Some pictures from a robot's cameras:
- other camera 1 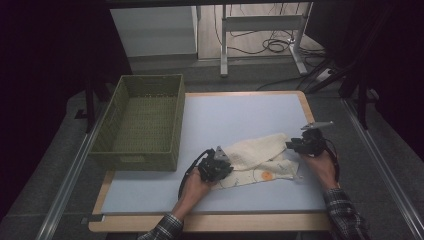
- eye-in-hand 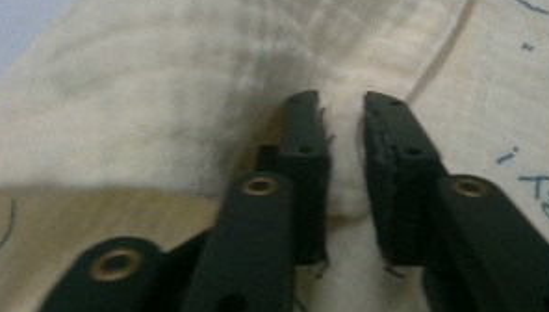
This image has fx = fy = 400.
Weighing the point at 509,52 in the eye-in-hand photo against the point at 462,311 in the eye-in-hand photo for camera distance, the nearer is the point at 462,311 in the eye-in-hand photo.
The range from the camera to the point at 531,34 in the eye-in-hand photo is 127 mm.
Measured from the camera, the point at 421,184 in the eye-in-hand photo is 77 mm away.
